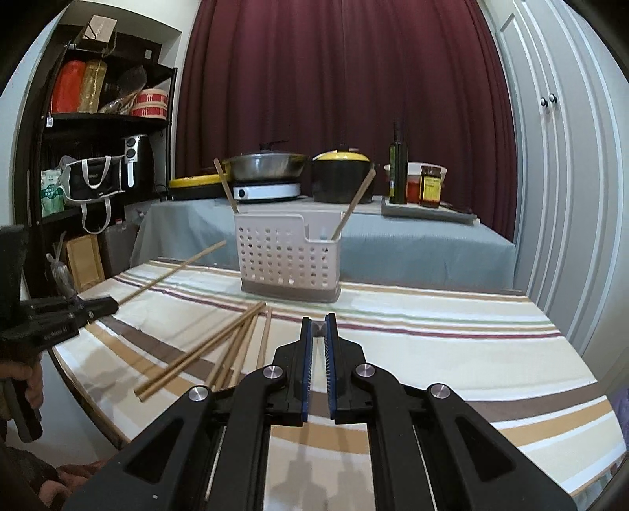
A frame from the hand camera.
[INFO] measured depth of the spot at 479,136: 29 inches
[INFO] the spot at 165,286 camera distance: 18 inches
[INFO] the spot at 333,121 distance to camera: 41 inches
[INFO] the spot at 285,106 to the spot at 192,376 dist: 49 inches
